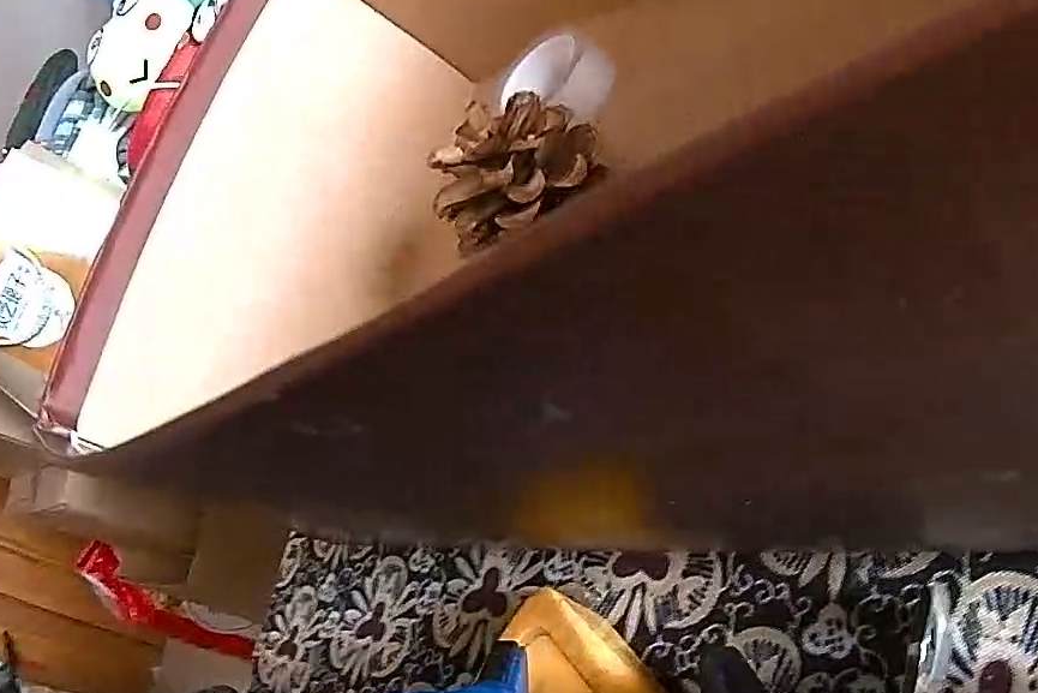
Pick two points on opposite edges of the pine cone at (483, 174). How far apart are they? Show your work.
Real size ≈ 4.9 cm
Edge pixels: (435, 207), (570, 117)
Size in the image = √((570 - 435)² + (207 - 117)²) = 162 px
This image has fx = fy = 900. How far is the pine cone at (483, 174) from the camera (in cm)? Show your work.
Distance = focal length × real size / size in the image = 900 × 4.9 / 162 = 27.2 cm
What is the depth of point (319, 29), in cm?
30.6
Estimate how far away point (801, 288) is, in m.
0.073
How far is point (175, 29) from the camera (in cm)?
67.2
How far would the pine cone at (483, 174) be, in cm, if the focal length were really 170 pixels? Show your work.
Distance = focal length × real size / size in the image = 170 × 4.9 / 162 = 5.1 cm
